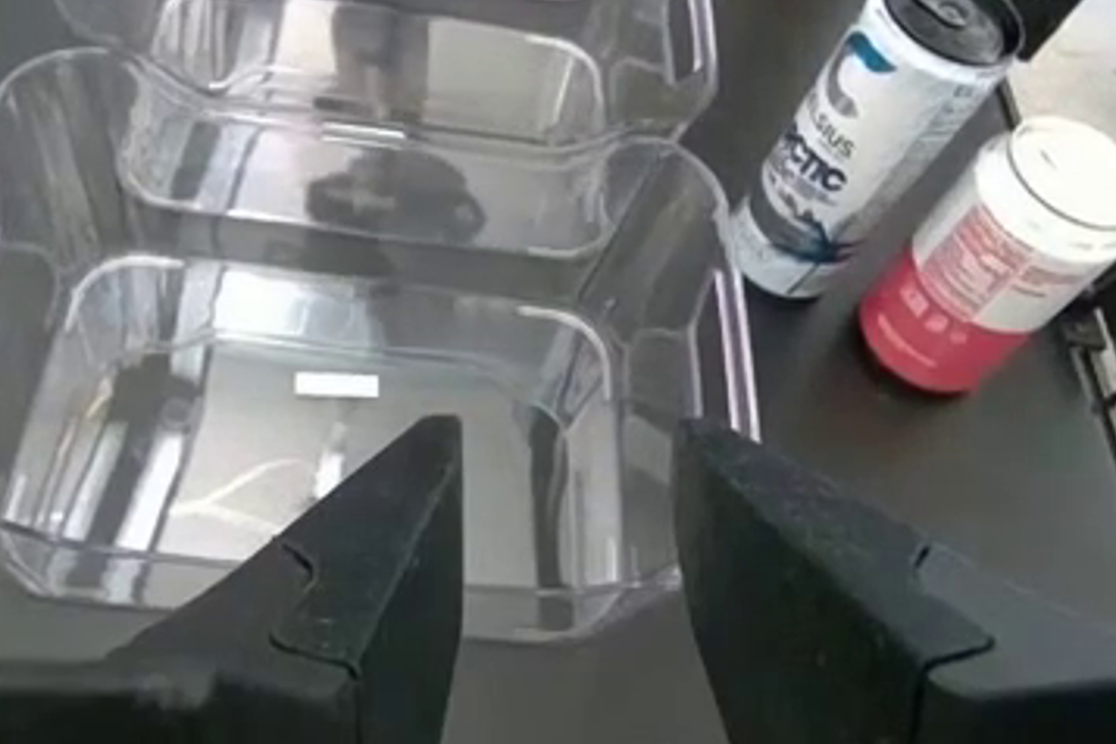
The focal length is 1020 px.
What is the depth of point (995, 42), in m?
0.362
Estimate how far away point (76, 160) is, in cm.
37.0
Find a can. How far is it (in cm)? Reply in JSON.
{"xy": [1030, 226], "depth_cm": 37.1}
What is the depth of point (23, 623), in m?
0.336
